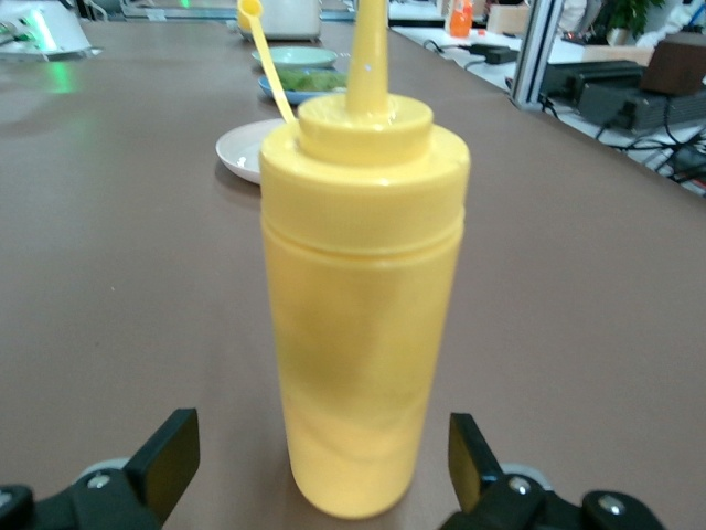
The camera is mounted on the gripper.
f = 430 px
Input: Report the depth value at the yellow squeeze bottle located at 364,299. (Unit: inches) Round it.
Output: 5 in
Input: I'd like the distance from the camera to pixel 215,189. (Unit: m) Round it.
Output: 0.47 m
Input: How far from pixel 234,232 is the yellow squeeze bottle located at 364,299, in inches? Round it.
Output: 12 in
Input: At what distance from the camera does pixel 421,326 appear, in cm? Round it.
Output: 13 cm
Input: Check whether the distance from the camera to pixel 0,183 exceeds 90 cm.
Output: no
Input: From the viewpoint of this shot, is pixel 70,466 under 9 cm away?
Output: no
